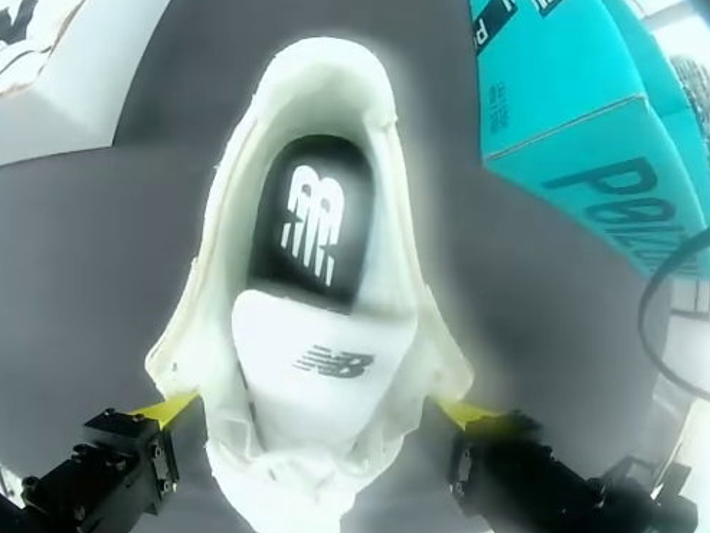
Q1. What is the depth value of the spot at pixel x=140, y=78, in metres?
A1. Roughly 0.159 m

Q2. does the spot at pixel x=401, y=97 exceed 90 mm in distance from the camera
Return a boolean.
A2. True

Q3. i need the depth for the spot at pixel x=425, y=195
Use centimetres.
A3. Roughly 21.4 cm

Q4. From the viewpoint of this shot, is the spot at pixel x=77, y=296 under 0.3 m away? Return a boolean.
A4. True

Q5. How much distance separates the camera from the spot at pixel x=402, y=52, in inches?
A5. Roughly 8.3 in

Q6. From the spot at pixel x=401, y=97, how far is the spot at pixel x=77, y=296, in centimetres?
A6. Roughly 28.7 cm

